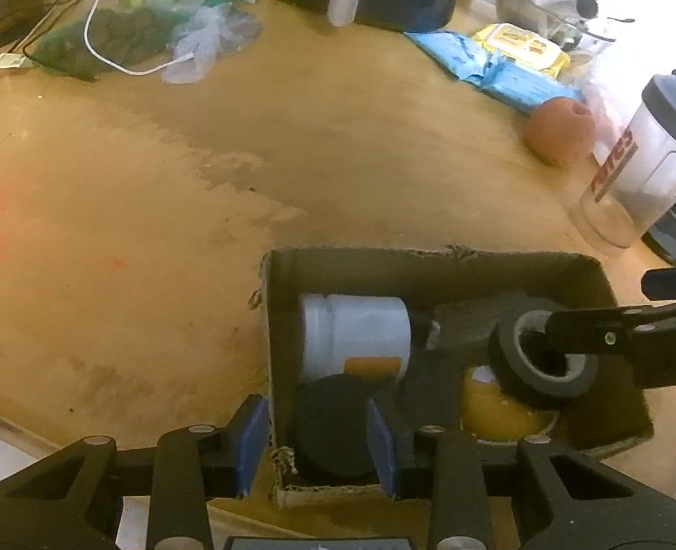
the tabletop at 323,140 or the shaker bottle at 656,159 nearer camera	The shaker bottle
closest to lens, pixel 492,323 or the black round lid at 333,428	The black round lid at 333,428
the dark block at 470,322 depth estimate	313 millimeters
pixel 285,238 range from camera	360 millimeters
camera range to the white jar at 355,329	262 millimeters
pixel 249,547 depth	59 millimeters
